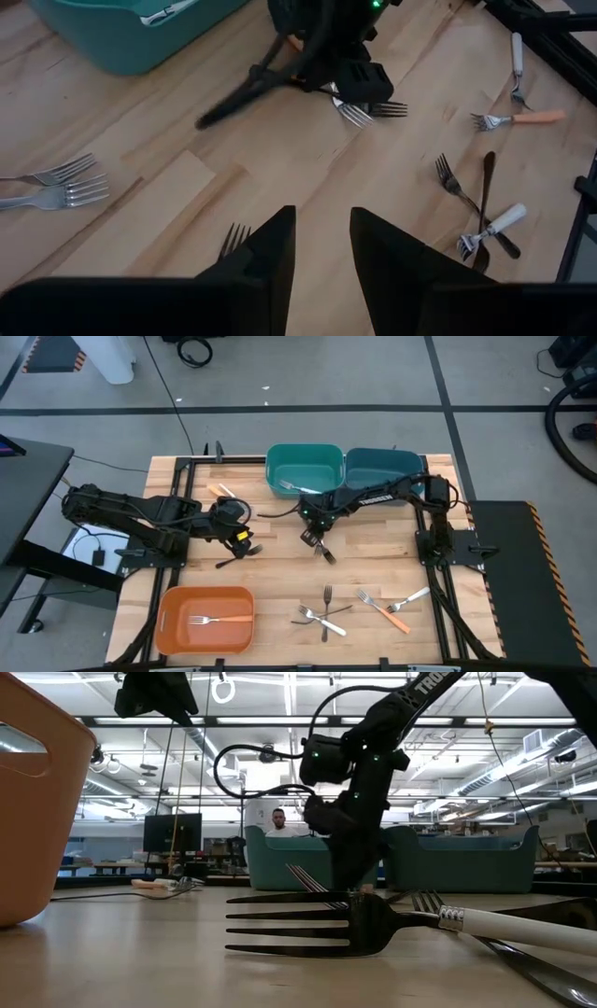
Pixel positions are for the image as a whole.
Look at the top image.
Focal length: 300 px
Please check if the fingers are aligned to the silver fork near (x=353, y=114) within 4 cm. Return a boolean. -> false
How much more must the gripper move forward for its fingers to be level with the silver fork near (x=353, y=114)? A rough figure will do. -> about 12 in
